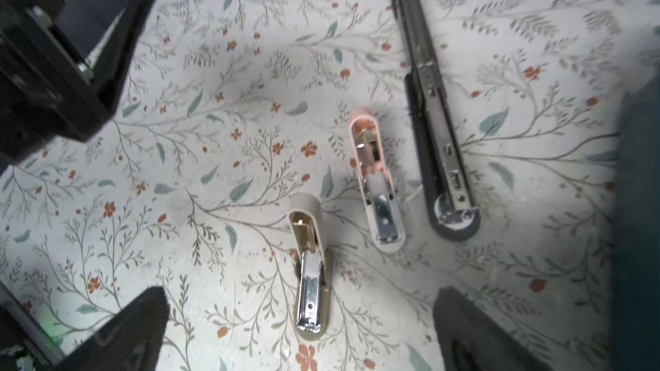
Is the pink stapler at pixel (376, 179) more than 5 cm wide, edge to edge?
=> no
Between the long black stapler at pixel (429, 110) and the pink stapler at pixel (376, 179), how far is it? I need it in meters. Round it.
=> The real-world distance between the pink stapler at pixel (376, 179) and the long black stapler at pixel (429, 110) is approximately 0.07 m.
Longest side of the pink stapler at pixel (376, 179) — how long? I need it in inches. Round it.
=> Physically, the pink stapler at pixel (376, 179) is about 4 in in length.
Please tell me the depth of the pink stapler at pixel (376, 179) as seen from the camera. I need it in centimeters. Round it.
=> Relative to the camera, the pink stapler at pixel (376, 179) sits at a depth of 23 cm.
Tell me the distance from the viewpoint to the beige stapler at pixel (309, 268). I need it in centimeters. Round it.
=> The camera sees the beige stapler at pixel (309, 268) at a depth of 23 cm.
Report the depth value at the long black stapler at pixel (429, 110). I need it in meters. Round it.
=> The camera is separated from the long black stapler at pixel (429, 110) by 0.24 m.
